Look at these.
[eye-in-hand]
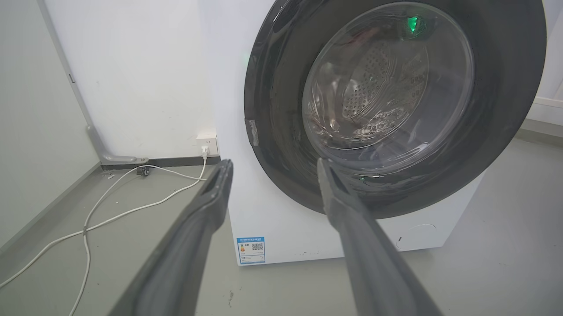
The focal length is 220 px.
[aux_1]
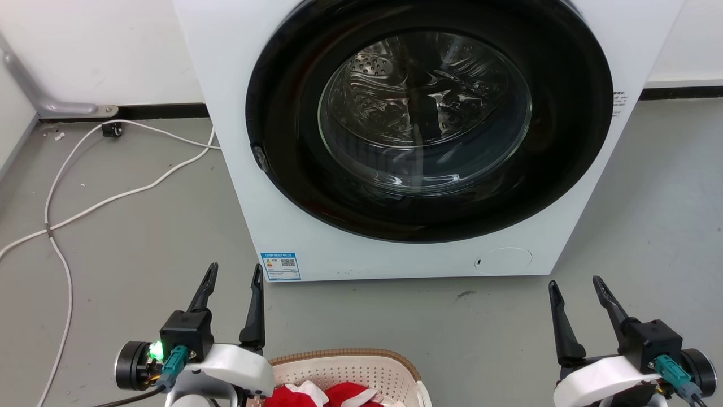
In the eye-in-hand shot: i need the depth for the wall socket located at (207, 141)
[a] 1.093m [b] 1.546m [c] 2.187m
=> a
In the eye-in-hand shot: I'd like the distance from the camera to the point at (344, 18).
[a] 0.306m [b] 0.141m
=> a
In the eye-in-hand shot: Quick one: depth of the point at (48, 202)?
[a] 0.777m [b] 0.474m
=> a
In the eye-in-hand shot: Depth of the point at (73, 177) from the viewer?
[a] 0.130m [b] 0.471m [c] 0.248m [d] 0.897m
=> d
